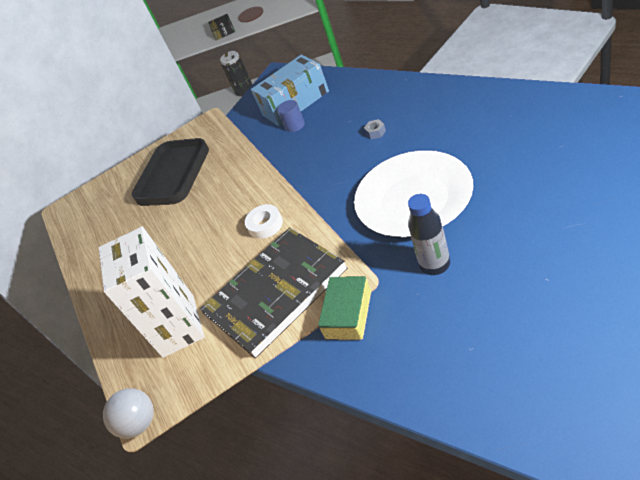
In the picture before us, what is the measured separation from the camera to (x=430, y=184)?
104.3cm

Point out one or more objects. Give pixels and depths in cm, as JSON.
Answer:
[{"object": "bottle", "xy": [427, 235], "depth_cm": 86.2}, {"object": "box", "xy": [290, 86], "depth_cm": 125.0}]

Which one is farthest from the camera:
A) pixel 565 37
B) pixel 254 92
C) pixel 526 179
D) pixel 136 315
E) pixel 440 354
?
pixel 565 37

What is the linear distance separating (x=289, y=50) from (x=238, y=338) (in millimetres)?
2452

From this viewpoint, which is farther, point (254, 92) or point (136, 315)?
point (254, 92)

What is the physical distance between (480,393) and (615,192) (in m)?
0.374

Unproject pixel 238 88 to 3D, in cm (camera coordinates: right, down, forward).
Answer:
(-29.9, -55.7, 234.6)

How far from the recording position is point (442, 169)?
1.048 metres

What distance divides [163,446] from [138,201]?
922 millimetres

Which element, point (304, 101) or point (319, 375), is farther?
point (304, 101)

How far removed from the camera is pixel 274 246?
1031mm

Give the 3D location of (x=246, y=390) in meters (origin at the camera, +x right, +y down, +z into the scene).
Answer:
(-0.218, 0.447, 1.895)

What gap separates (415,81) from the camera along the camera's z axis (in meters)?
1.248

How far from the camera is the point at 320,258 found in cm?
98.4

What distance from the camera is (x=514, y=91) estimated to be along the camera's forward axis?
3.742 feet

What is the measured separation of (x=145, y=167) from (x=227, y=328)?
1.608 ft

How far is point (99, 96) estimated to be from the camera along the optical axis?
4.890 ft

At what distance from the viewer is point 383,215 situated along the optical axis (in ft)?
3.366
